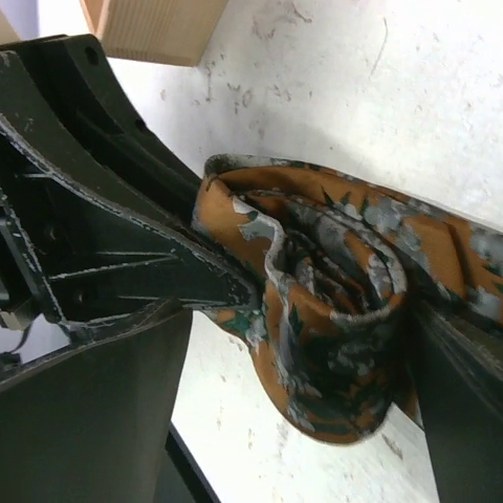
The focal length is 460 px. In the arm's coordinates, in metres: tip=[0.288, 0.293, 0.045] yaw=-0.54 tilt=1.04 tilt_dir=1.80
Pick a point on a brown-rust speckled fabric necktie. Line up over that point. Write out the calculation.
Brown-rust speckled fabric necktie: at (349, 248)
Spot straight below the gripper: (370, 287)
Offset right in the picture ≈ 0.006 m (as if seen from straight overhead; perspective puts the point's pixel left of the landing spot)
Offset up in the picture ≈ 0.017 m
Picture right, in the arm's axes = (cos(yaw), sin(yaw)) = (cos(-0.54), sin(-0.54)) = (0.858, -0.514)
Picture up, in the arm's axes = (-sin(yaw), cos(yaw)) = (0.514, 0.858)
Move = offset right × picture right + offset up × picture up = 0.006 × (0.858, -0.514) + 0.017 × (0.514, 0.858) = (0.014, 0.012) m
New position = tip + move = (0.288, 0.293) + (0.014, 0.012) = (0.302, 0.305) m
Distance to move = √(0.014² + 0.012²) = 0.018 m
Lined up before the move (within 0.02 m)? 0.018 < 0.02, so yes
